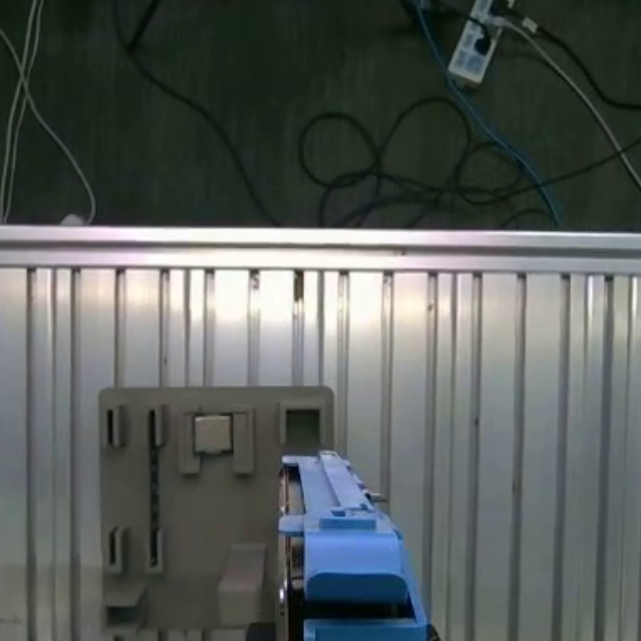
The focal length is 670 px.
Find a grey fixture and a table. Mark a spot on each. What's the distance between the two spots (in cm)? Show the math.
Grey fixture: at (198, 490), depth: about 59.1 cm
Table: at (568, 490), depth: about 60.1 cm
Difference in the image plane: about 33.3 cm
Depth difference = 60.1 - 59.1 = 1.0 cm
Straight-line distance = sqrt(difference in the image plane^2 + depth difference^2) = sqrt(33.3^2 + 1.0^2) = 33.3 cm
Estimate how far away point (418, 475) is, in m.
0.60
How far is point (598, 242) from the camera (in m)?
0.59
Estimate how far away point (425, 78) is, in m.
1.41
